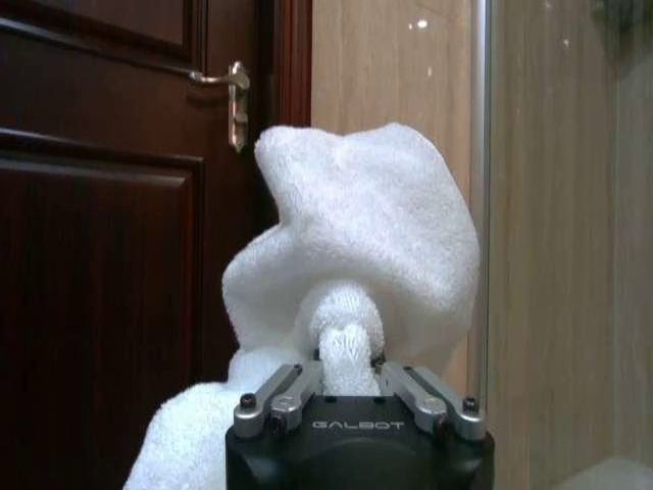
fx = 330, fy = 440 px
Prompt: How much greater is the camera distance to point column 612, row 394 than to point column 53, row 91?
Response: ~0.711 metres

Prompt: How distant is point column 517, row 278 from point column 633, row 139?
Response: ~0.762 metres

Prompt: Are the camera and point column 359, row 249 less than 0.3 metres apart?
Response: yes

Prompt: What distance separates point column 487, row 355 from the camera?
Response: ~0.902 metres

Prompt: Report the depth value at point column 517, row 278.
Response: ~1.025 metres

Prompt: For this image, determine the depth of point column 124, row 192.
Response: ~0.641 metres

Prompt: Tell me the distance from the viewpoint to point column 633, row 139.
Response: ~1.299 metres

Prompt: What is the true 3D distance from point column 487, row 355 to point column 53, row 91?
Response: ~1.057 metres

